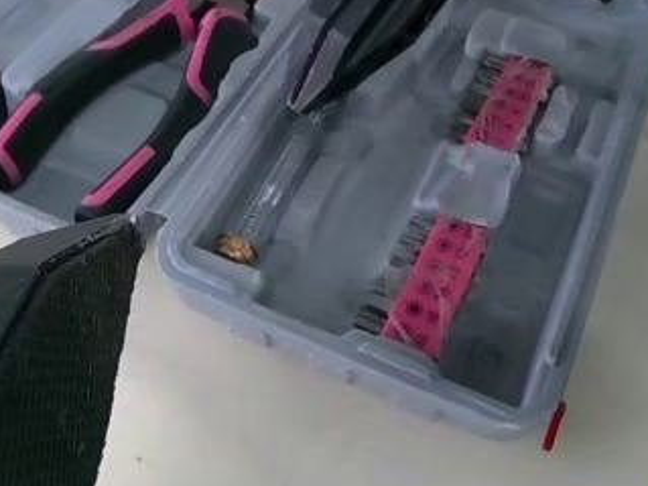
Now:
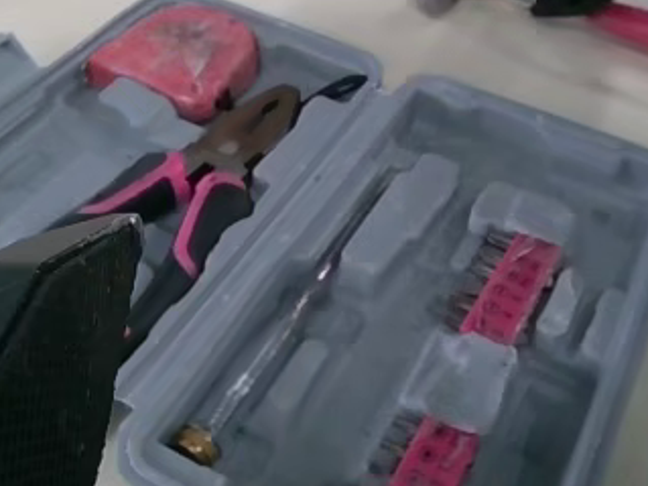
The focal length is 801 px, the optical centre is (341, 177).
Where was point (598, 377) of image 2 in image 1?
[593, 176]
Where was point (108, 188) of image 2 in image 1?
[114, 26]
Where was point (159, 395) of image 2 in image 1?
[191, 205]
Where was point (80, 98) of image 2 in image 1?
out of view
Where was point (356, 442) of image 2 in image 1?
[375, 242]
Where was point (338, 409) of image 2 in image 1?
[356, 215]
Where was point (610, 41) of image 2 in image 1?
out of view
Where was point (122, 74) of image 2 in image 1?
out of view
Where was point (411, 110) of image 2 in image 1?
out of view
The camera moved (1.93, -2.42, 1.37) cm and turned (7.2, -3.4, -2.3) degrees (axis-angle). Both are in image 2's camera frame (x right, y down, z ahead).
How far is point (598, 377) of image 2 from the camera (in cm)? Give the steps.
Same point in image 1: (593, 176)
Lens distortion: small
Corrected for the turn = (593, 176) rotated by (-7.2, 3.4, 2.3) degrees = (647, 290)
Disparity in y = 290 - 377 = -87 px
Pixels from centre = 290 - 177 = 113 px
Depth = (focal length * move down - pixels from centre * move ahead) / disparity = (801 * (-2.42) - 113 * 1.37) / (-87) = (-1938.42 - 154.81) / (-87) = -2093.23 / (-87) = 24.1 cm
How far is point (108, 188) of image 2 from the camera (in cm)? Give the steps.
Same point in image 1: (114, 26)
Lens distortion: small
Corrected for the turn = (114, 26) rotated by (-7.2, 3.4, 2.3) degrees = (172, 122)
Disparity in y = 122 - 188 = -66 px
Pixels from centre = 122 - 177 = -55 px
Depth = (focal length * move down - pixels from centre * move ahead) / disparity = (801 * (-2.42) - (-55) * 1.37) / (-66) = (-1938.42 - (-75.35)) / (-66) = -1863.07 / (-66) = 28.2 cm
